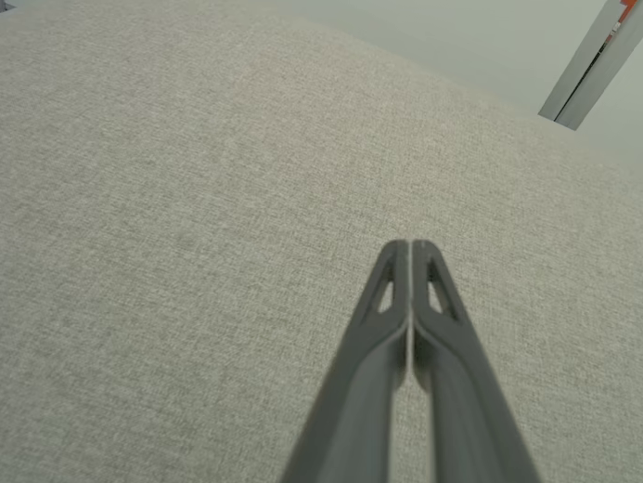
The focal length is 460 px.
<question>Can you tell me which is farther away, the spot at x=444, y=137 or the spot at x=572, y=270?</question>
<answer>The more distant is the spot at x=444, y=137.</answer>
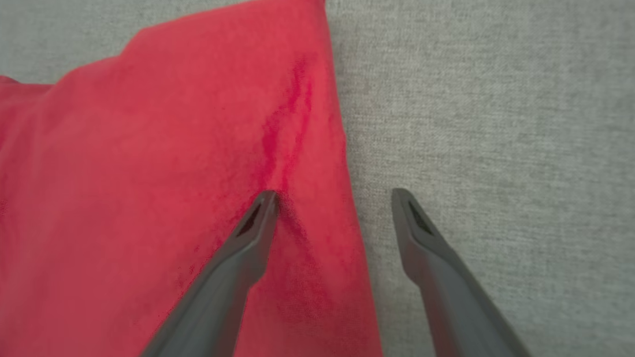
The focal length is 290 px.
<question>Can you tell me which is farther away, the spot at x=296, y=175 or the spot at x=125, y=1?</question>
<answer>The more distant is the spot at x=125, y=1.</answer>
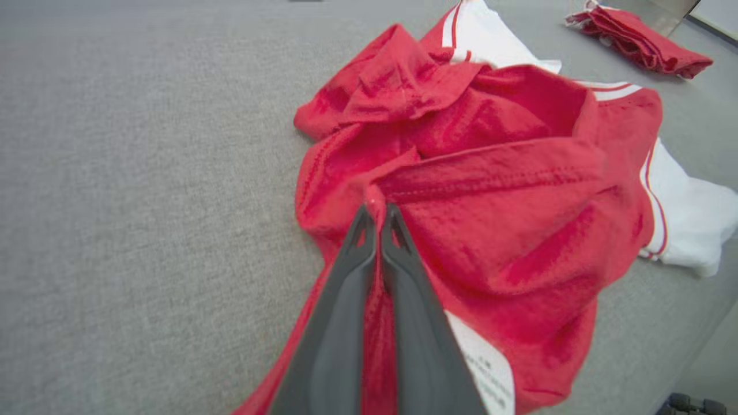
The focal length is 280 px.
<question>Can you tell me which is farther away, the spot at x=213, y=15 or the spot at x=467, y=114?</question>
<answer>The more distant is the spot at x=213, y=15.</answer>
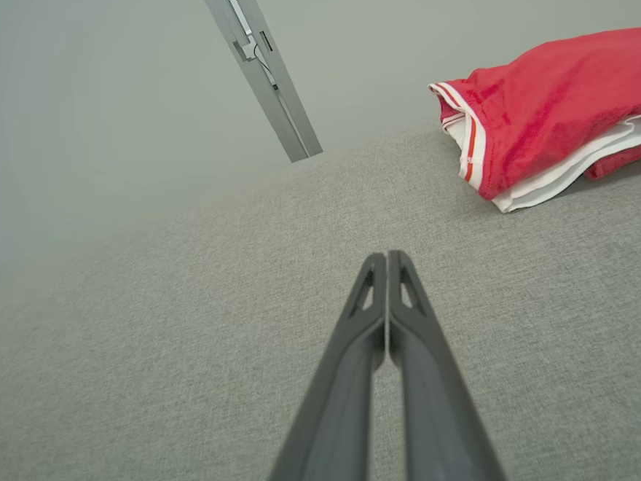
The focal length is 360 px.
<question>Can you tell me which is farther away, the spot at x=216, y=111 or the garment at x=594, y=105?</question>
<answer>The more distant is the spot at x=216, y=111.</answer>
